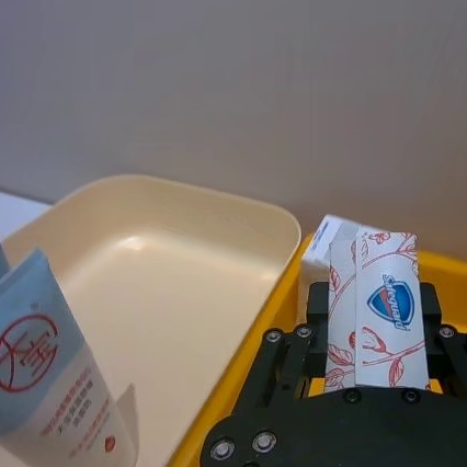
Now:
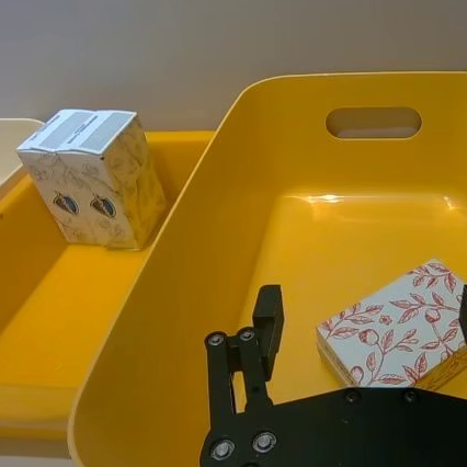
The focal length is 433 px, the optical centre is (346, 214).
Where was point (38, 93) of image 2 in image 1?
[297, 186]
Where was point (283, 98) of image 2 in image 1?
out of view
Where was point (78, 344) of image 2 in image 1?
hidden
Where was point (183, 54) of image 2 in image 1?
[456, 190]
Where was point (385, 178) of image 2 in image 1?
out of view
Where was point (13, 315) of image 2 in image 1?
hidden
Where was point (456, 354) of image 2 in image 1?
out of view
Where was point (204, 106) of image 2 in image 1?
[451, 234]
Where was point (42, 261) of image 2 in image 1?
hidden
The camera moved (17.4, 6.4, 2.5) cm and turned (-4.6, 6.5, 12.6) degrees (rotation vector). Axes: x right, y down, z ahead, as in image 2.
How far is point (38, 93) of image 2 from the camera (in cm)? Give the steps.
Match in image 1: (297, 186)
Lens distortion: small
Corrected for the turn = (297, 186) rotated by (4.6, -6.5, -12.6) degrees = (237, 167)
Shift in x = 237 − 38 = 199 px
Pixels from centre = 237 − 346 = -109 px
Depth = (focal length × move right − pixels from centre × move ahead) ÷ shift = (433 × 17.4 − (-109) × 2.5) ÷ 199 = (7534.2 − (-272.5)) ÷ 199 = 7806.7 ÷ 199 = 39.2 cm
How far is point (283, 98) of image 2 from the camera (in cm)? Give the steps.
Match in image 1: out of view, so can't triangulate
Estimated depth ≈ 35.3 cm
